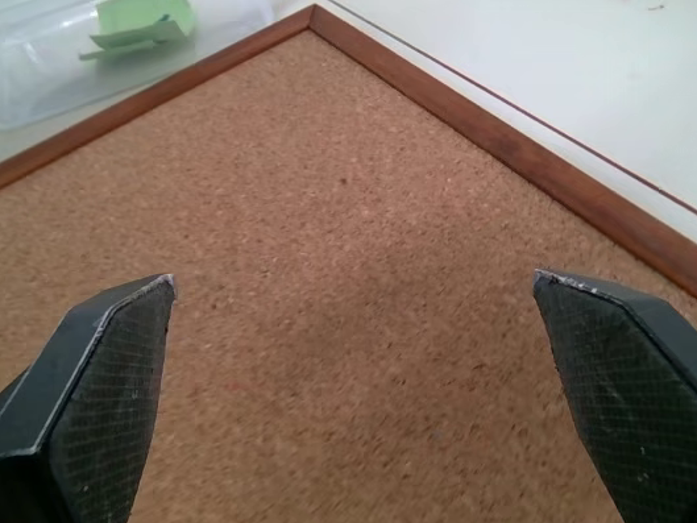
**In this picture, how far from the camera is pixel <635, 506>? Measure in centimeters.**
7 cm.

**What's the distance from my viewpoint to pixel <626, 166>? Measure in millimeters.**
226 mm.

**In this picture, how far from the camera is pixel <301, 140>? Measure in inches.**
10 in.

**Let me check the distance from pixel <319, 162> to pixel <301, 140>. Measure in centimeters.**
2 cm.

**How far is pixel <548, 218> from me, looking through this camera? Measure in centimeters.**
21 cm.

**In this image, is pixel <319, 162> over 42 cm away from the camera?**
No.

